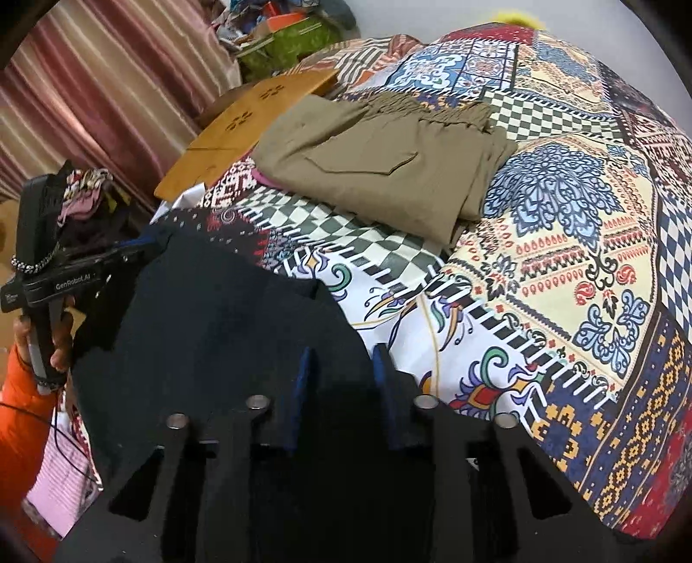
Can you estimate how far the surface at 314,478 is from the surface at 302,198? Round it.
0.24 m
Is the surface at 136,203 out past 0.44 m from the camera?
yes
In terms of depth, which comes first from the camera: the surface at 237,88 or the surface at 314,478?
the surface at 314,478
Could you work out the distance between the surface at 357,152 and the surface at 136,203? Round it.
1.45 m
Please tell me the depth of the surface at 534,456 as seen from the camera. Round it.
0.05 m
